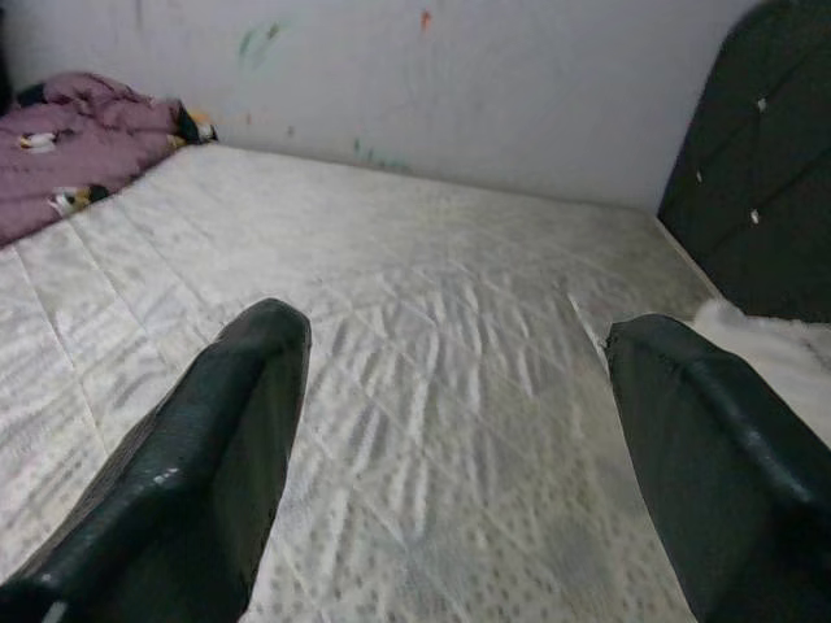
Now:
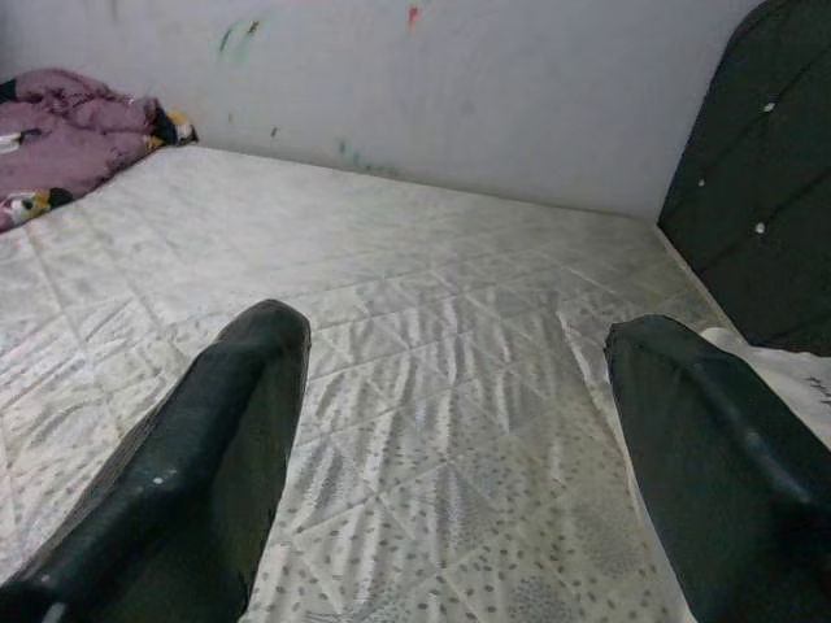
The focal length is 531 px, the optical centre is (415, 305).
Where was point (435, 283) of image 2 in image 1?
[455, 269]
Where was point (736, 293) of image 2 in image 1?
[733, 277]
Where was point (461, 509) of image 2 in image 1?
[497, 460]
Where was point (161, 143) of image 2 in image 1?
[183, 142]
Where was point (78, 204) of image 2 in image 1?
[115, 199]
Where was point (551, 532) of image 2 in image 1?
[577, 479]
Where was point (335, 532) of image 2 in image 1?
[391, 478]
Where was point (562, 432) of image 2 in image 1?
[581, 398]
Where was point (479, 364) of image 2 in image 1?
[502, 339]
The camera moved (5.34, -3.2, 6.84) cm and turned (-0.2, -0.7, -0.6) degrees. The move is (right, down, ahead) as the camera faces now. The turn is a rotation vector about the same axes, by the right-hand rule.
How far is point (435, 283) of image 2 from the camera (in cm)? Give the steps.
Match in image 1: (455, 269)
Lens distortion: small
With the camera's turn undone = (455, 269) rotated by (0.2, 0.7, 0.6) degrees = (462, 268)
Shift in x = 462 − 435 = 27 px
Pixels from centre = 462 − 415 = 47 px
Depth = (focal length × move right − pixels from centre × move ahead) ÷ shift = (531 × 5.34 − 47 × 6.84) ÷ 27 = (2835.54 − 321.48) ÷ 27 = 2514.06 ÷ 27 = 93.1 cm
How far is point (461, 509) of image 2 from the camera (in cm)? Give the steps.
Match in image 1: (497, 460)
Lens distortion: small
With the camera's turn undone = (497, 460) rotated by (0.2, 0.7, 0.6) degrees = (502, 459)
Shift in y = 459 − 509 = -50 px
Pixels from centre = 459 − 305 = 154 px
Depth = (focal length × move down − pixels from centre × move ahead) ÷ shift = (531 × (-3.2) − 154 × 6.84) ÷ (-50) = (-1699.2 − 1053.36) ÷ (-50) = -2752.56 ÷ (-50) = 55.1 cm
